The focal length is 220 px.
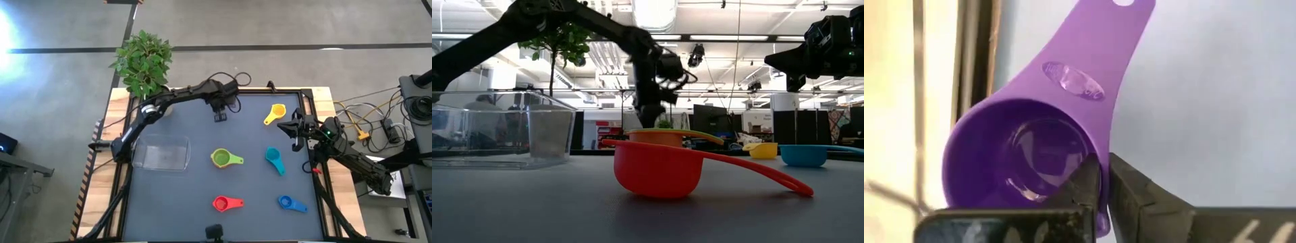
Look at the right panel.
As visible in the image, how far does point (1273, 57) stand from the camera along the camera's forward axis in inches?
4.74

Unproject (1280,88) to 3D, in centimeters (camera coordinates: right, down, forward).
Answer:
(11.2, -2.0, 12.2)

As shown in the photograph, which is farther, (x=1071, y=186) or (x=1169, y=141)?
(x=1169, y=141)

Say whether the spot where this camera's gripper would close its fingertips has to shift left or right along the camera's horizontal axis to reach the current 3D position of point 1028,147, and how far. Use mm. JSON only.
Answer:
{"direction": "left", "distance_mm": 43}

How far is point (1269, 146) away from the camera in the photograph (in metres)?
0.129

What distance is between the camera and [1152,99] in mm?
143

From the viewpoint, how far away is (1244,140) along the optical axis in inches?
5.22

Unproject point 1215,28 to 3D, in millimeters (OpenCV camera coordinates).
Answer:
(78, -55, 125)

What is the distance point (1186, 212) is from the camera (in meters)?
0.036

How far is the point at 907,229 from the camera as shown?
9.30 inches

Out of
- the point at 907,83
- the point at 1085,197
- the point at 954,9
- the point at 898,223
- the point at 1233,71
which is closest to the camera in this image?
the point at 1085,197

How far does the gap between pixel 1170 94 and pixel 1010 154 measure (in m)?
0.107

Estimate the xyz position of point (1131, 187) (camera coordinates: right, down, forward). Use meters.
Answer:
(0.016, 0.020, 0.068)

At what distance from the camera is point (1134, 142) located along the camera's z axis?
0.152 m

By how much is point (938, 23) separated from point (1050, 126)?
127 millimetres

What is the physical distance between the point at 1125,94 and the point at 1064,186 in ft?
0.307

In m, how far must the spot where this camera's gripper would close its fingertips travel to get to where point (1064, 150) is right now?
0.029

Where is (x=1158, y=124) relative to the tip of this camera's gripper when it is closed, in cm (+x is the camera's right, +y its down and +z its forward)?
(4.1, -1.8, 3.6)

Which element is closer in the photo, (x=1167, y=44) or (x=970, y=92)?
(x=1167, y=44)

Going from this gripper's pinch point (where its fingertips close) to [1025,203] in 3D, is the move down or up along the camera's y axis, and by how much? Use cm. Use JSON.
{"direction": "down", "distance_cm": 2.7}

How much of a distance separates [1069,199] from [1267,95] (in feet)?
0.436

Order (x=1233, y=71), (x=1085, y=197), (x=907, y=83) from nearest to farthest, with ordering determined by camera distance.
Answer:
(x=1085, y=197) < (x=1233, y=71) < (x=907, y=83)

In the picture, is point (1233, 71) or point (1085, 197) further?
point (1233, 71)

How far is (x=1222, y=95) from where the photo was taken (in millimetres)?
131

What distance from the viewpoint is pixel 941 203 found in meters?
0.211

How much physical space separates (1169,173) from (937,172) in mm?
203
